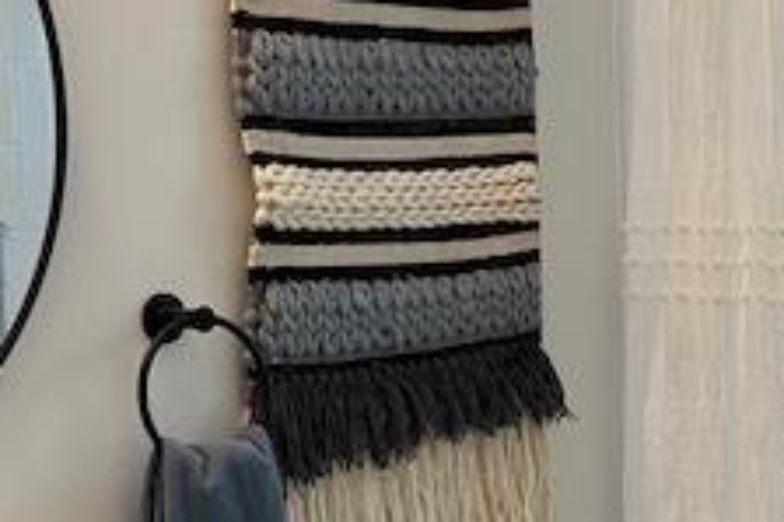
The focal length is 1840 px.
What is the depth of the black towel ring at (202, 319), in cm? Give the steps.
Edge pixels: (156, 293), (156, 450)
Real size ≈ 16.0 cm
Apparent size = 450 − 293 = 157 px
Depth = focal length × real size / apparent size = 1840 × 16.0 / 157 = 187.5 cm
